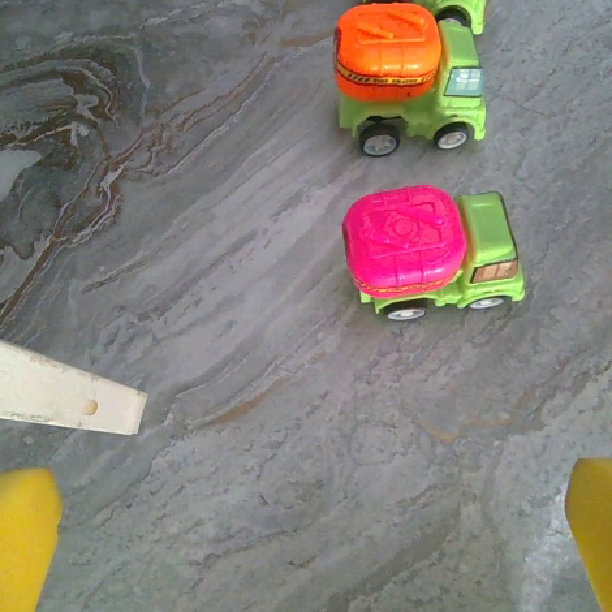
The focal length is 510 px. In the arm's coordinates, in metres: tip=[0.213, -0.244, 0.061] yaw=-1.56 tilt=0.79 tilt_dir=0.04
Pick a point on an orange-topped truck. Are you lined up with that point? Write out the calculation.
Orange-topped truck: pixel (409, 72)
Going straight down, the gripper lands at: (314, 490)
Offset right in the picture ≈ 0.027 m
Offset up in the picture ≈ 0.109 m
Picture right, in the arm's axes = (cos(yaw), sin(yaw)) = (cos(-1.56), sin(-1.56)) = (0.011, -1.000)
Picture up, in the arm's axes = (-sin(yaw), cos(yaw)) = (1.000, 0.011)
Move = offset right × picture right + offset up × picture up = 0.027 × (0.011, -1.000) + 0.109 × (1.000, 0.011) = (0.109, -0.026) m
New position = tip + move = (0.213, -0.244) + (0.109, -0.026) = (0.322, -0.270) m
Distance to move = √(0.109² + (-0.026)²) = 0.112 m
Lined up (within 0.02 m)? 0.112 ≥ 0.02, so no
